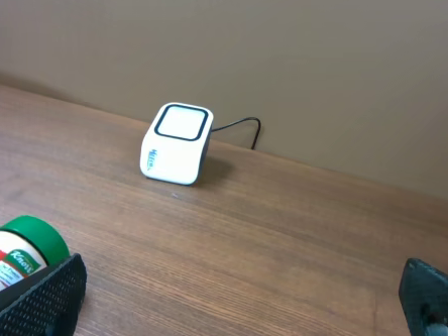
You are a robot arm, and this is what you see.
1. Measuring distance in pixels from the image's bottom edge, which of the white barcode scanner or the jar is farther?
the white barcode scanner
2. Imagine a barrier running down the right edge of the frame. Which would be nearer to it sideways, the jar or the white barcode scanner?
the white barcode scanner
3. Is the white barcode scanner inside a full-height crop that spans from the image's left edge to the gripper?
yes
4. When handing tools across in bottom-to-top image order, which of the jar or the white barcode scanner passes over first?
the jar
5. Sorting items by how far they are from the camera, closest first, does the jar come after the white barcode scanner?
no
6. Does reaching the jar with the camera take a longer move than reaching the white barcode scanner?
no
